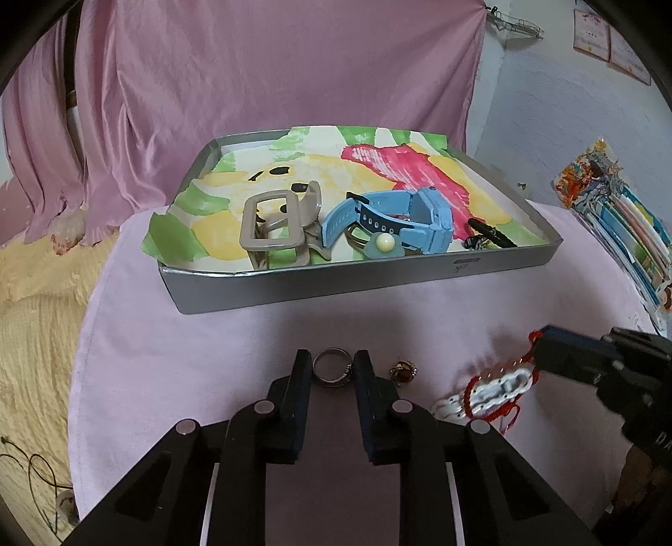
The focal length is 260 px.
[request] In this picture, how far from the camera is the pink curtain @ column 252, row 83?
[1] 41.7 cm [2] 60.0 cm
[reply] [2] 60.0 cm
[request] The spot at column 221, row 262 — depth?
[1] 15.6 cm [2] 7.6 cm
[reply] [1] 15.6 cm
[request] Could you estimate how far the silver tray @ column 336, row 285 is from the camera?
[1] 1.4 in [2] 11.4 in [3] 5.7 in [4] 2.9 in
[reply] [3] 5.7 in
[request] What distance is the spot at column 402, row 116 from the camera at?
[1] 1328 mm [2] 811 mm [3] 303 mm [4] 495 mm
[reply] [2] 811 mm
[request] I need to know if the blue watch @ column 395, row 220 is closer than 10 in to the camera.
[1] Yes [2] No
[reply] [1] Yes
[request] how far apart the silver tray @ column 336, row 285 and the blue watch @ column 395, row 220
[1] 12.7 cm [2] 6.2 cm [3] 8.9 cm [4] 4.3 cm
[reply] [2] 6.2 cm
